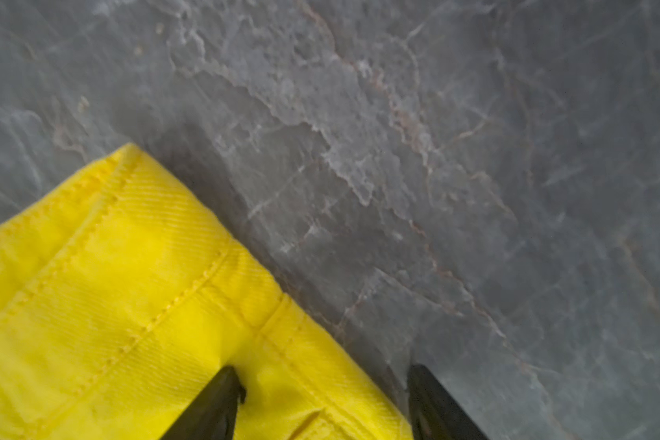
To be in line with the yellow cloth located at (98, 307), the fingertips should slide 3 in left.
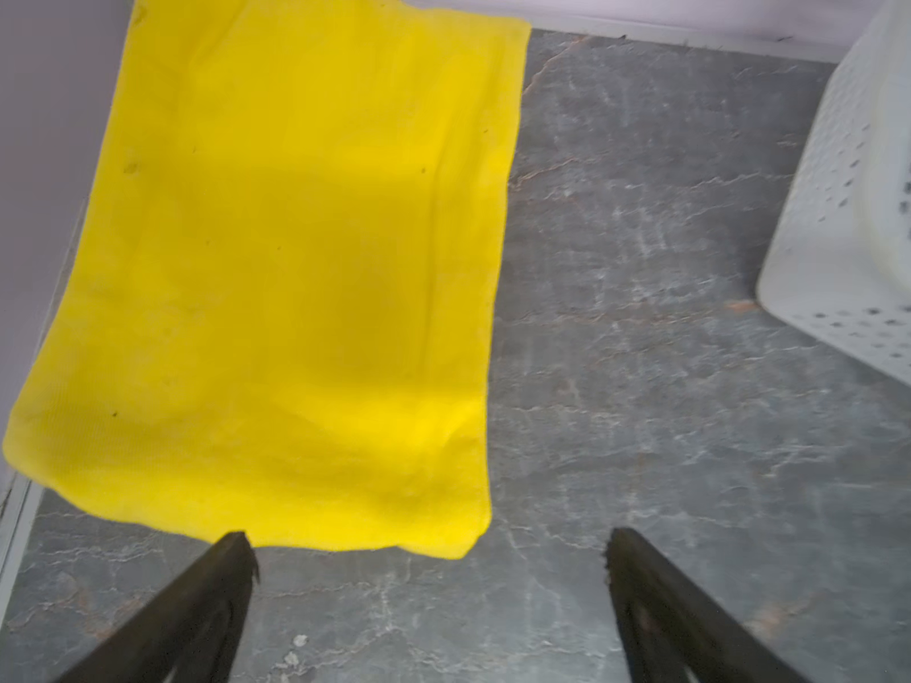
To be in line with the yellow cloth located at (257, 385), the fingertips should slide 3 in left.
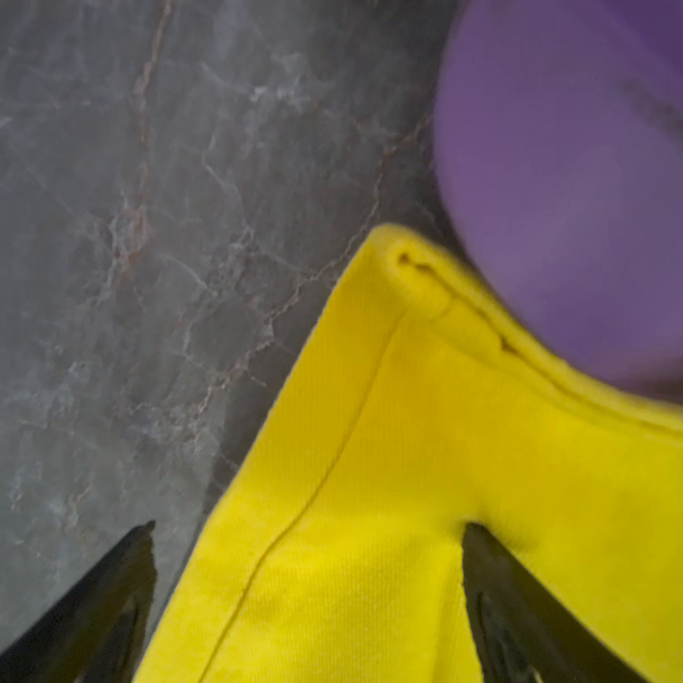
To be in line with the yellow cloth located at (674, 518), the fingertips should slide 4 in right.
